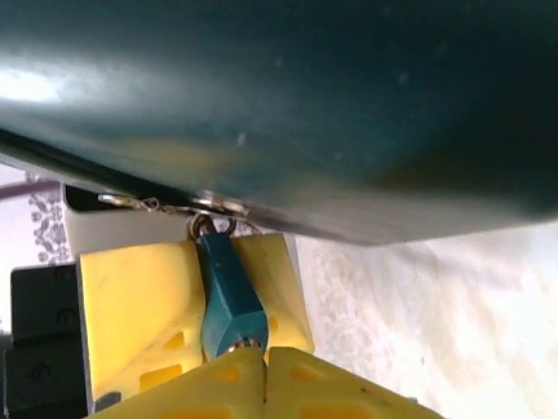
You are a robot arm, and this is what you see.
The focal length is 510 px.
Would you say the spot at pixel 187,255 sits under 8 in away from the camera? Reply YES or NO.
YES
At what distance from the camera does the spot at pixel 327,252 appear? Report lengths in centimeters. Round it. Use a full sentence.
The camera is separated from the spot at pixel 327,252 by 51 cm.
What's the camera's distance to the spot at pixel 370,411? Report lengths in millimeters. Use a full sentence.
The estimated depth of the spot at pixel 370,411 from the camera is 72 mm.
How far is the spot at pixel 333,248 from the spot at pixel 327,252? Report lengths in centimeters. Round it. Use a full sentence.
The spot at pixel 333,248 and the spot at pixel 327,252 are 3 cm apart.
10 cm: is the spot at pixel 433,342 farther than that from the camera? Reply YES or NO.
YES
